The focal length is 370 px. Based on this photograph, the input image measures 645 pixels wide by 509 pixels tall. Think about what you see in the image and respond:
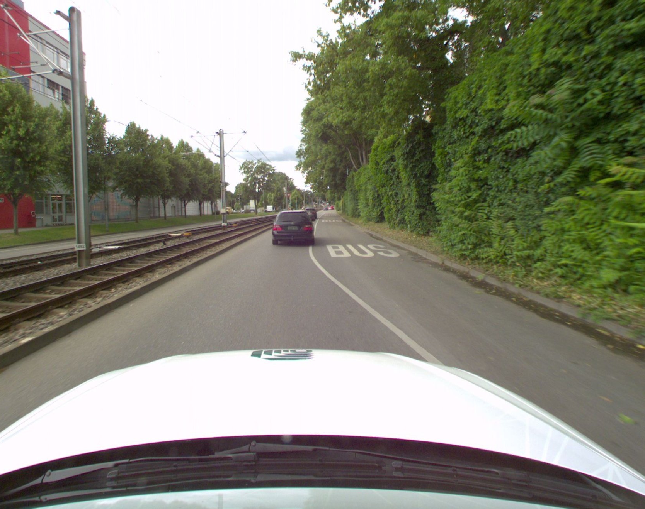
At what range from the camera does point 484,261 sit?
873 centimetres

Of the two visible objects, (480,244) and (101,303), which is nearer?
(101,303)

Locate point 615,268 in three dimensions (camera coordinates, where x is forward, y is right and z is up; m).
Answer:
(5.33, 3.67, -0.12)

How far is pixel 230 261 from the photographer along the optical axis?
1077 cm

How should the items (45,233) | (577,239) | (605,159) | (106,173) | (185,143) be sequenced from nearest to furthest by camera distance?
(605,159)
(577,239)
(45,233)
(106,173)
(185,143)

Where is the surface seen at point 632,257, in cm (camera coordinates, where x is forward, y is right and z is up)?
(511, 371, 0)

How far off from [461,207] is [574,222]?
3.28 m

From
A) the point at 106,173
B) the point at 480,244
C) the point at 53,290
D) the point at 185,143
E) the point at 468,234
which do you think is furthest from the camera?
the point at 185,143

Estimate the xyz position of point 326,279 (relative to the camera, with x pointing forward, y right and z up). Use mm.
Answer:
(8109, 22, -485)

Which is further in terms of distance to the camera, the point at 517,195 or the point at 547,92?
the point at 517,195

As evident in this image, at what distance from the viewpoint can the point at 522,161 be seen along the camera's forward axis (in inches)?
294

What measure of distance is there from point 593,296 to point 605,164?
1723 millimetres

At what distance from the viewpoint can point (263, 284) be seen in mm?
7447

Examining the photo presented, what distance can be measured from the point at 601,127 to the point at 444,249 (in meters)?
6.14

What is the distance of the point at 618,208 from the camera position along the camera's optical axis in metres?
5.03

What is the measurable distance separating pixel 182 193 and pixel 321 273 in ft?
163

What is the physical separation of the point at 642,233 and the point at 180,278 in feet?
24.9

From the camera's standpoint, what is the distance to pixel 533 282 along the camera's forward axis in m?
6.79

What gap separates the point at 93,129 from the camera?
30970 mm

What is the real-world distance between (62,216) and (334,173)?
107 ft

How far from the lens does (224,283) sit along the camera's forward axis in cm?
764

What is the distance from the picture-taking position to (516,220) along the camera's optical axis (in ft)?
25.1

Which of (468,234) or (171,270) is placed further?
(468,234)
